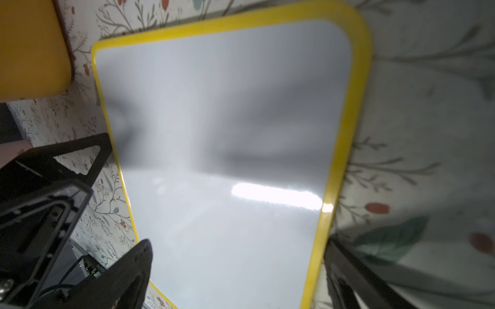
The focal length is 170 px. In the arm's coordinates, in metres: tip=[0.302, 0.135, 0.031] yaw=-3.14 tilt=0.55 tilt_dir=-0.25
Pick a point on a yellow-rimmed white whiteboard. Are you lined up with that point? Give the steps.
Yellow-rimmed white whiteboard: pixel (231, 98)
Going straight down, the gripper lands at: (259, 223)
Gap right in the picture ≈ -0.020 m
Gap up in the picture ≈ 0.073 m
Picture right, in the arm's axes = (cos(yaw), sin(yaw)) = (cos(-3.14), sin(-3.14)) = (-1.000, -0.002)
Picture up, in the arm's axes = (-sin(yaw), cos(yaw)) = (0.002, -1.000)
Move = gap right · picture right + gap up · picture up = -0.020 · (-1.000, -0.002) + 0.073 · (0.002, -1.000) = (0.020, -0.073) m
Goal = tip + move = (0.302, 0.135) + (0.020, -0.073) = (0.322, 0.062) m
Length of the move = √(0.020² + (-0.073)²) = 0.076 m
Lined up (within 0.02 m)? 0.076 ≥ 0.02, so no
